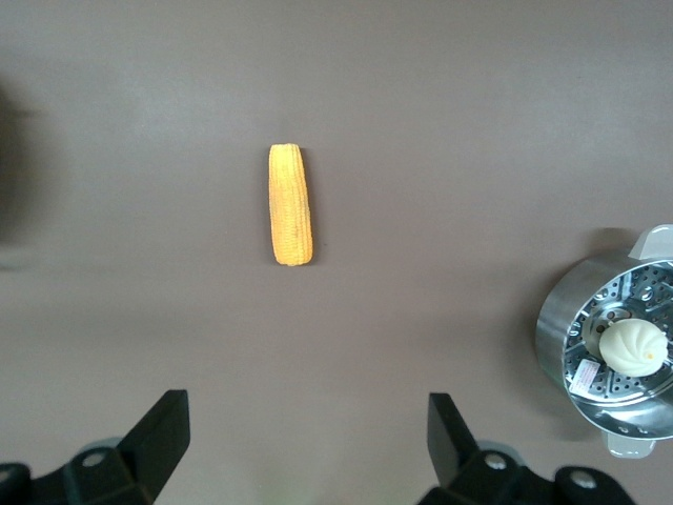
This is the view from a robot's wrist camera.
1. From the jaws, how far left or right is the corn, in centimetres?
Left by 4.8 centimetres.
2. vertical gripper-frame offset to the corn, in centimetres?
Up by 9.2 centimetres.
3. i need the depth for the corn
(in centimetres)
50.1 centimetres.
